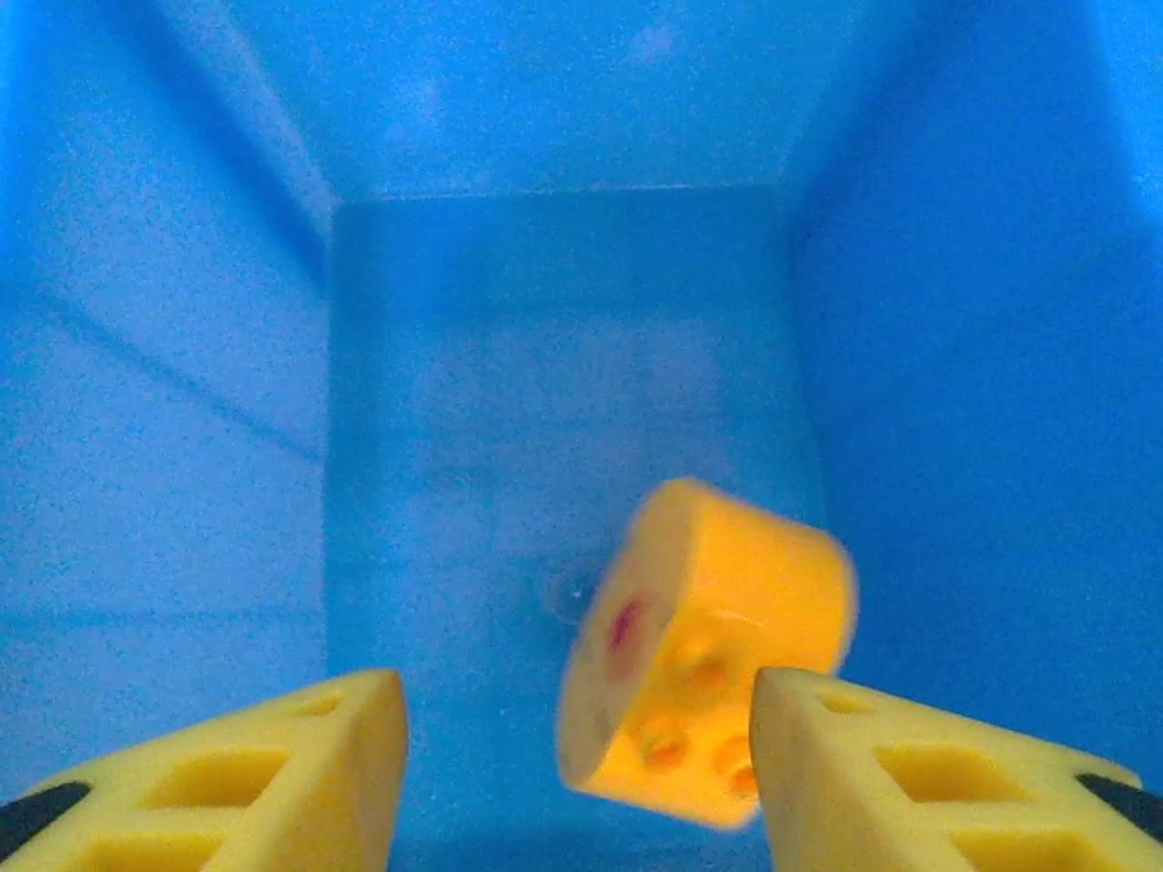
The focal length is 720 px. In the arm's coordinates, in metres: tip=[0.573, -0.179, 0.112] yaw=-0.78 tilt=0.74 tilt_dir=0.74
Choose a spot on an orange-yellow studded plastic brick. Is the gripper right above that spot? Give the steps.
Orange-yellow studded plastic brick: pixel (711, 636)
Where the gripper would land: (559, 679)
Error right in the picture ≈ 0.021 m
Error up in the picture ≈ 0.009 m
Picture right, in the arm's axes = (cos(yaw), sin(yaw)) = (cos(-0.78), sin(-0.78)) = (0.711, -0.703)
Picture up, in the arm's axes = (-sin(yaw), cos(yaw)) = (0.703, 0.711)
Move = error right × picture right + error up × picture up = 0.021 × (0.711, -0.703) + 0.009 × (0.703, 0.711) = (0.021, -0.008) m
Target = tip + move = (0.573, -0.179) + (0.021, -0.008) = (0.594, -0.187) m
Length of the move = √(0.021² + (-0.008)²) = 0.022 m
Lined up (within 0.02 m)? 0.022 ≥ 0.02, so no
